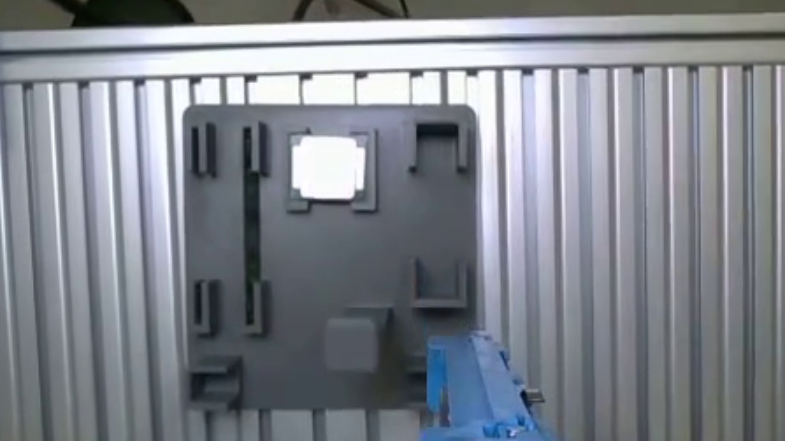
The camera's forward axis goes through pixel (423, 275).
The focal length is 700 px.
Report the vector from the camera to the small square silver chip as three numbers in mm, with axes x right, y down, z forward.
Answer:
(-68, -74, 481)
